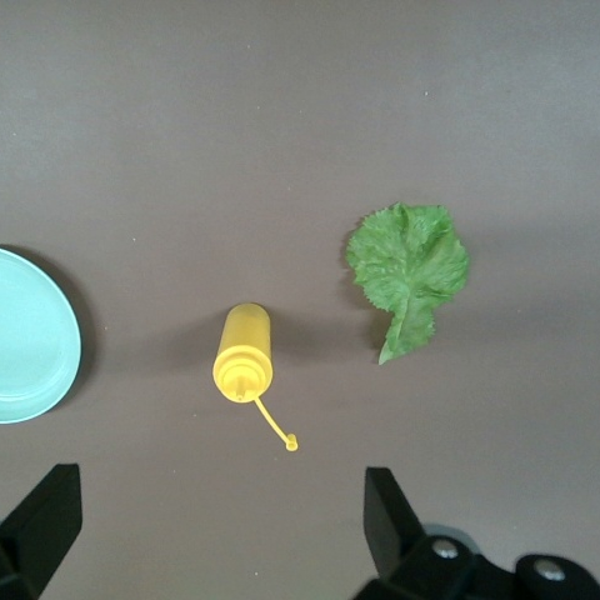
[request] What's the image-vertical offset of the leaf from the gripper's line in the wrist camera?
A. 2.6 inches down
B. 2.6 inches up
[reply] B
[request] Sideways adjustment for the leaf?
A. 6.4 inches right
B. 6.4 inches left
[reply] A
[request] After going 5 inches forward, am I still short of the leaf?
A. Yes
B. No
[reply] A
